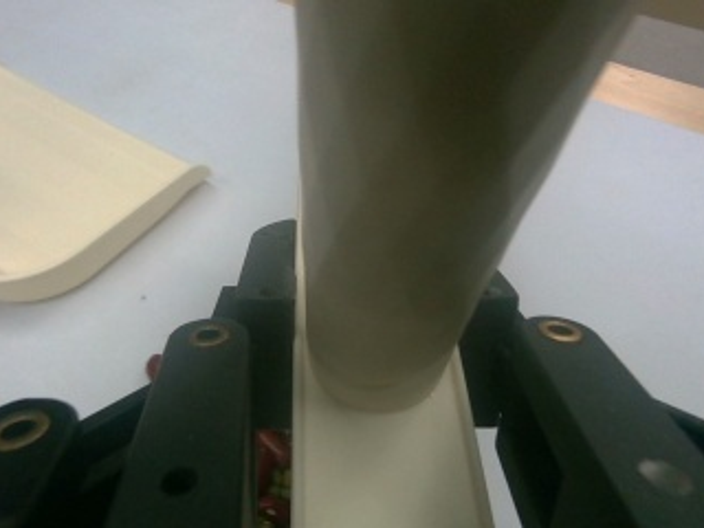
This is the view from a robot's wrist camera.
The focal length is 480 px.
Which is closer: pixel 630,119, pixel 3,170? Answer in JSON.

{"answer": "pixel 3,170"}

Pixel 93,104 and pixel 667,269: which of them is farther from the lens? Answer in JSON.

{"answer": "pixel 93,104"}

Which is closest to the camera between pixel 632,146 and pixel 515,370? Answer in JSON.

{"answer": "pixel 515,370"}

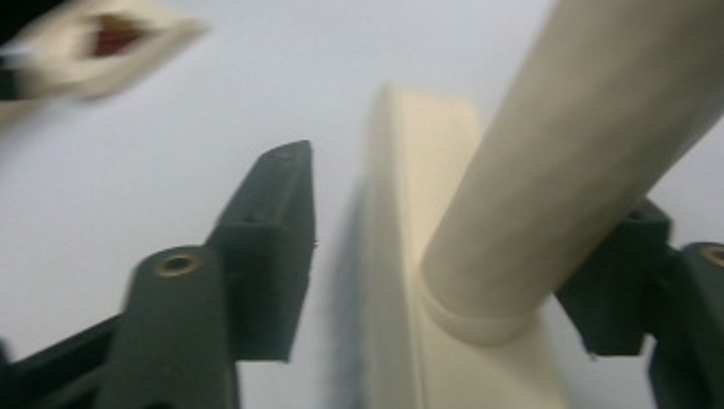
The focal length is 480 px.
Which is closer: pixel 109,250, pixel 158,270? Answer in JSON.

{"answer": "pixel 158,270"}

Pixel 314,314 and pixel 109,203: which of them is farther from the lens? Answer in JSON.

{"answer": "pixel 109,203"}

Which is closest to the camera between pixel 223,10 and pixel 98,132? Answer in JSON.

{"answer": "pixel 98,132"}

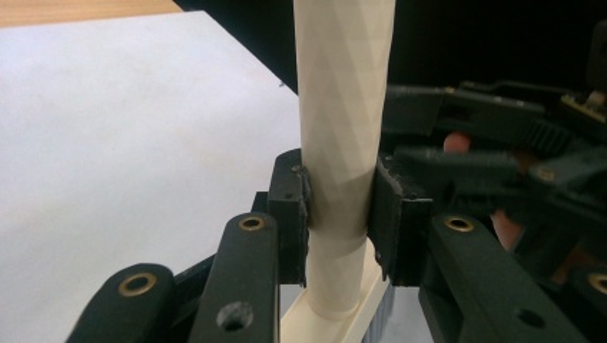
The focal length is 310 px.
Which is closer: pixel 546,175, pixel 418,230? Answer in JSON.

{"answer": "pixel 418,230"}

Pixel 601,172 and pixel 445,295: which of them is farther from the lens? Answer in JSON.

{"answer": "pixel 601,172"}

Which is closest to the camera between pixel 78,297 and pixel 338,110? Answer in JSON.

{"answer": "pixel 338,110"}

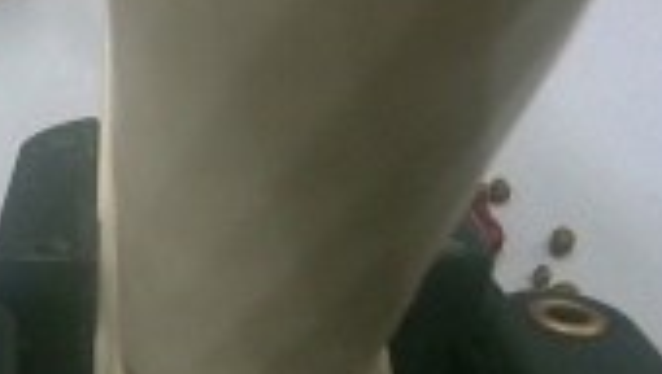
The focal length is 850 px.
Which is closer: pixel 628,68, pixel 60,266? Answer in JSON.

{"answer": "pixel 60,266"}

Pixel 543,274 and pixel 294,107: which of them is farther from the lens? Answer in JSON.

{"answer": "pixel 543,274"}

Which is closest to the camera between pixel 473,333 and pixel 558,181? Answer in JSON.

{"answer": "pixel 473,333"}

